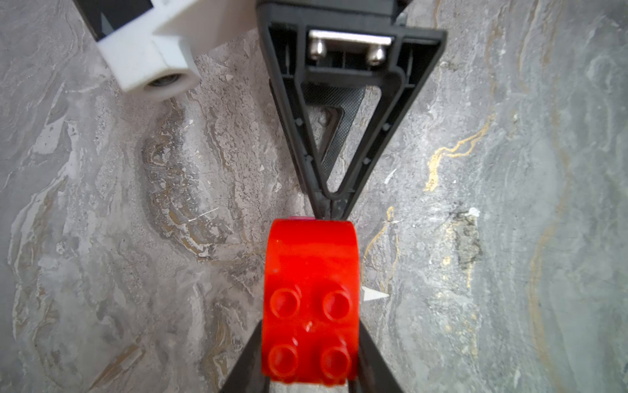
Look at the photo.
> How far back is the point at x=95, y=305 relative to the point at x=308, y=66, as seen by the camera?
3.6 inches
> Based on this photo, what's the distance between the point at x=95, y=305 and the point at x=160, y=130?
5.5 inches
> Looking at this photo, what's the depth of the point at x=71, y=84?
7.4 inches
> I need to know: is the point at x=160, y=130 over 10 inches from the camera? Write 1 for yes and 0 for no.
0
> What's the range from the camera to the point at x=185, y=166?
7.0 inches
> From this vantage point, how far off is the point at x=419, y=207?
6.5 inches
